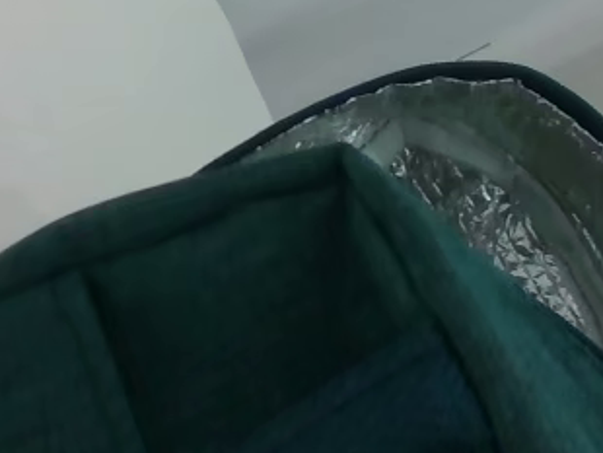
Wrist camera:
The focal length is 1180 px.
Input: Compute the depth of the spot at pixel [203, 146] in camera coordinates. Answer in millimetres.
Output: The depth is 699 mm.
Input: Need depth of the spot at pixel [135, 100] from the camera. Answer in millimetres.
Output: The depth is 623 mm.
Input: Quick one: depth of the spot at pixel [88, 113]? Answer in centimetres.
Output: It's 55.1 cm away.
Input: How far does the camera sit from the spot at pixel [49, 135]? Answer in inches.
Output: Approximately 19.7 in.
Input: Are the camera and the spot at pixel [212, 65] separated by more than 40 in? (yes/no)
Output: no
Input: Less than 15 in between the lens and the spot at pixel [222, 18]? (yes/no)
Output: no
